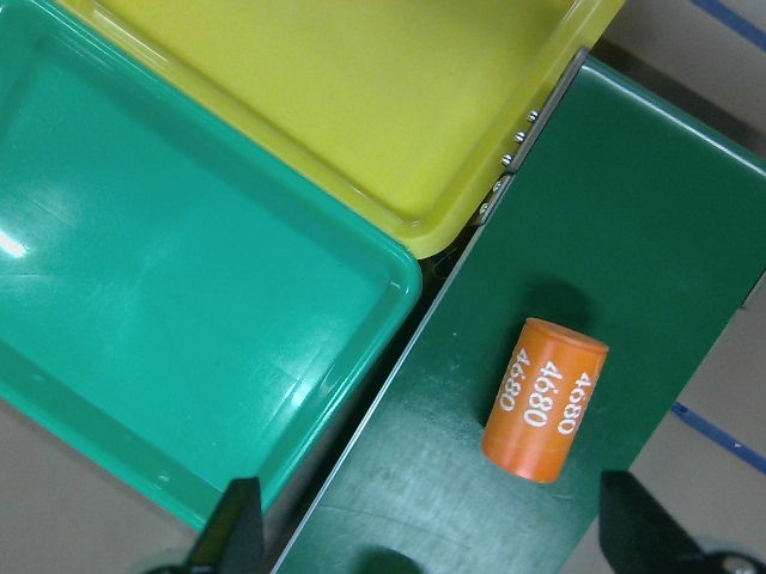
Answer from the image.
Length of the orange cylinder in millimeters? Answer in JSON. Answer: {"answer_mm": 83}
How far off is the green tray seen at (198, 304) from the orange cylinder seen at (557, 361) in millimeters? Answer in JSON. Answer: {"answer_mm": 250}
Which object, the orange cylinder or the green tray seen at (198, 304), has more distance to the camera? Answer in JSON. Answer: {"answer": "green tray"}
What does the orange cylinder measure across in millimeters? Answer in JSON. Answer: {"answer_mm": 44}
